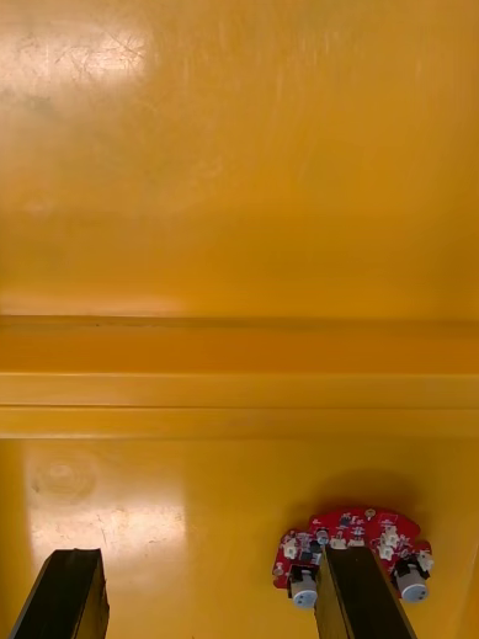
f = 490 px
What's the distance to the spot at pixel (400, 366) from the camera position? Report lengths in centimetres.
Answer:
20.4
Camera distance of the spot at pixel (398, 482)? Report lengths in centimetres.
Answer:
28.5
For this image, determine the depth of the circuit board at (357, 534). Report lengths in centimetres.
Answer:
27.7
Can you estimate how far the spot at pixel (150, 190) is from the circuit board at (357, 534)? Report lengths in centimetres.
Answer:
22.1
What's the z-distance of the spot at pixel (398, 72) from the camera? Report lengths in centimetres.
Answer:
22.7
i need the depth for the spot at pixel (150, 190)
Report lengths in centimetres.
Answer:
23.3
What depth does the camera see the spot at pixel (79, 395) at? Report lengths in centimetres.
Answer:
18.9
